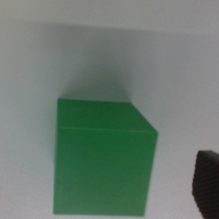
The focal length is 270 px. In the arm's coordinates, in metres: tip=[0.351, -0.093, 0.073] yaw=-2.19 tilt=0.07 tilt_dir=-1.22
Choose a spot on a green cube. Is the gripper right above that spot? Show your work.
Green cube: pixel (102, 157)
Going straight down, the gripper lands at: (81, 155)
Error right in the picture: about 0.010 m
Error up in the picture: about -0.002 m
Picture right, in the arm's axes = (cos(yaw), sin(yaw)) = (cos(-2.19), sin(-2.19)) = (-0.580, -0.814)
Picture up, in the arm's axes = (-sin(yaw), cos(yaw)) = (0.814, -0.580)
Move = error right * picture right + error up * picture up = 0.010 * (-0.580, -0.814) + (-0.002) * (0.814, -0.580) = (-0.007, -0.007) m
New position = tip + move = (0.351, -0.093) + (-0.007, -0.007) = (0.344, -0.100) m
Length of the move = sqrt((-0.007)^2 + (-0.007)^2) = 0.010 m
Lined up (within 0.02 m)? 0.010 < 0.02, so yes
